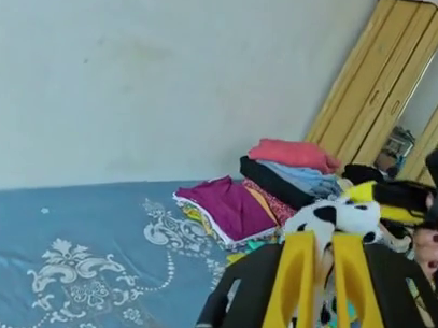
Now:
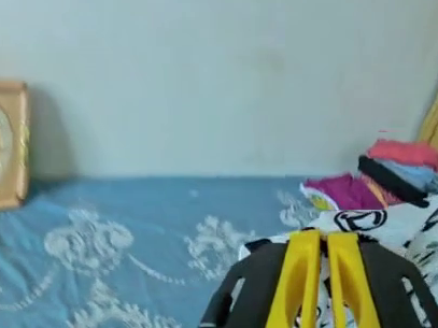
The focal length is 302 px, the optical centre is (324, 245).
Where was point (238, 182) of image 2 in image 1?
[99, 193]
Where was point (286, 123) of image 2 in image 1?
[156, 122]
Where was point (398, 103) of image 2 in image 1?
[286, 101]
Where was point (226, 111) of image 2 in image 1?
[84, 110]
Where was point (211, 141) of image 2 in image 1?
[67, 146]
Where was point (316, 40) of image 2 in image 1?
[194, 27]
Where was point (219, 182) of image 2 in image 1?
[76, 194]
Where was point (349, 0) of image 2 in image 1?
out of view
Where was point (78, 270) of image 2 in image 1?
out of view
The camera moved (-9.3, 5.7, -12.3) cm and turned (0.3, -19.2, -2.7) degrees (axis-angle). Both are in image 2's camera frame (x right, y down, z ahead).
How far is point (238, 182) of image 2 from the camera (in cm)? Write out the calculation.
Match in image 1: (99, 193)
Lens distortion: too large to triangulate
Estimated depth ≈ 125.9 cm
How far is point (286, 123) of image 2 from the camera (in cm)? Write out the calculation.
Match in image 1: (156, 122)
Lens distortion: too large to triangulate
Estimated depth ≈ 132.1 cm
